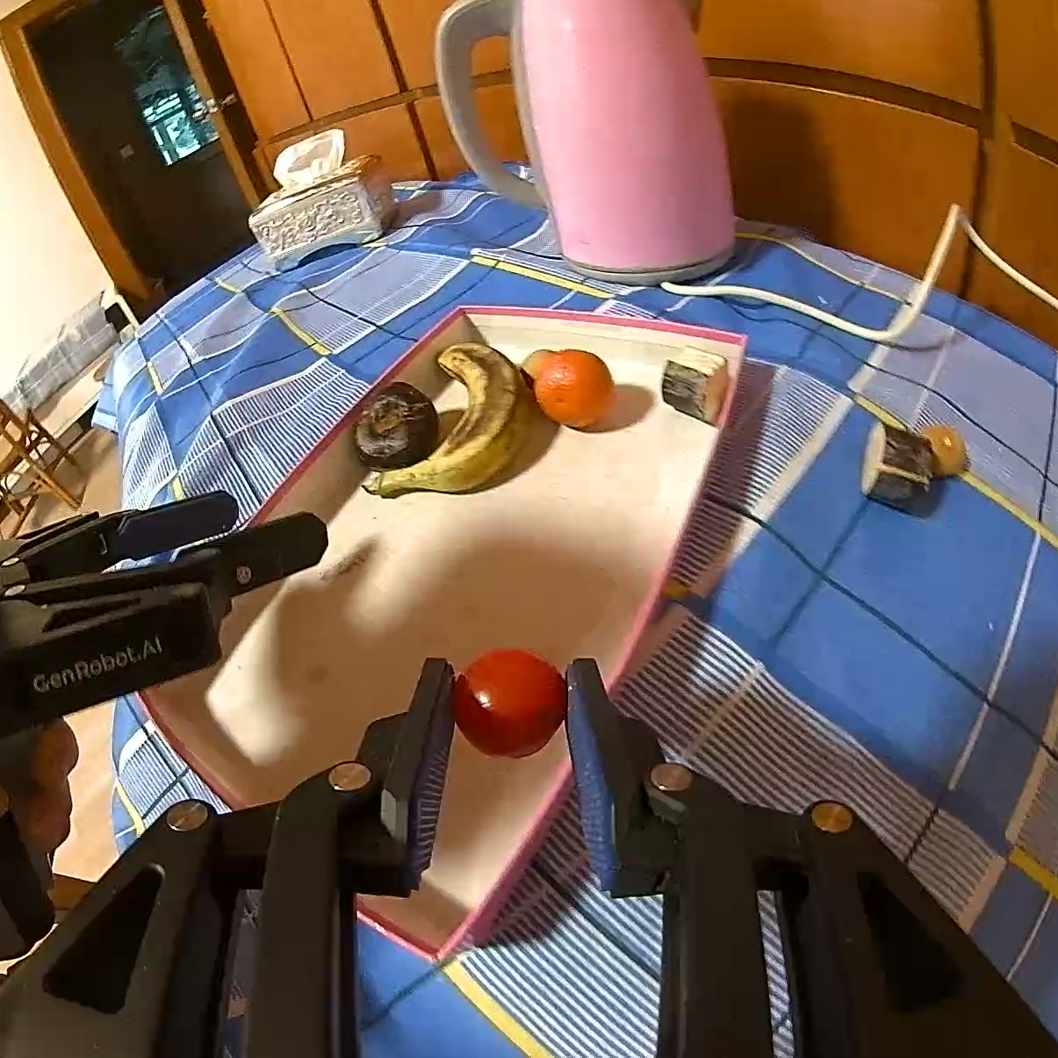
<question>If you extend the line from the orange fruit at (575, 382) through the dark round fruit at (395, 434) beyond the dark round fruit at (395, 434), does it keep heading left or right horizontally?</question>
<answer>left</answer>
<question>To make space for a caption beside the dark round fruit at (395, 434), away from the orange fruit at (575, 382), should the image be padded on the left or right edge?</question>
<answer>left</answer>
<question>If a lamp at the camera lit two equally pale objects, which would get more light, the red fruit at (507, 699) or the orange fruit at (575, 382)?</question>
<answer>the red fruit</answer>
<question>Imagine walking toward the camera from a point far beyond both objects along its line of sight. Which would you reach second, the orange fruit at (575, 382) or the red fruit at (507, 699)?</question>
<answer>the red fruit</answer>
